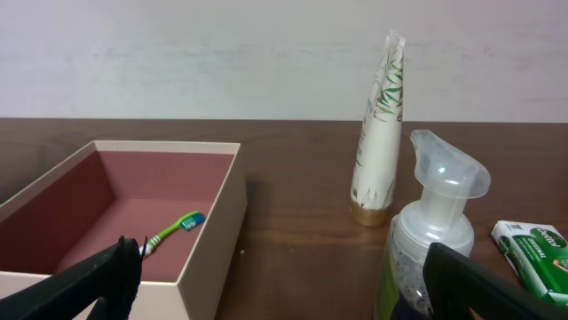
Seen from the camera, which is farther off, the spot at (147, 266) or the spot at (140, 92)?
spot at (140, 92)
between the spot at (217, 101) and the spot at (408, 220) which is further from camera
spot at (217, 101)
